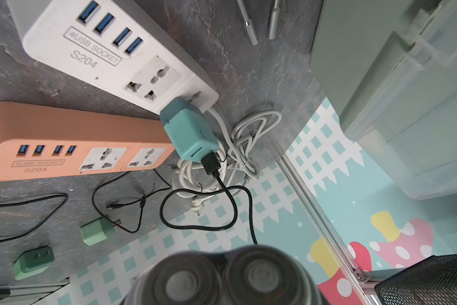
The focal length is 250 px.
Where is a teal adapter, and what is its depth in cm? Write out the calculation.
Position in the image: (187, 128)
Edge pixels: (172, 100), (203, 157)
Span in pixels = sqrt((203 - 172)^2 + (157 - 100)^2) = 65 px
True span ≈ 5.3 cm
Distance = focal length * true span / span in pixels = 250 * 5.3 / 65 = 20.4 cm
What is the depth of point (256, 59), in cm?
28.2
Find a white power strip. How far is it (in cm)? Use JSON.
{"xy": [87, 32], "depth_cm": 12.8}
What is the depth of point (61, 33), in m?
0.122
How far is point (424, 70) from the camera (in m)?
0.170
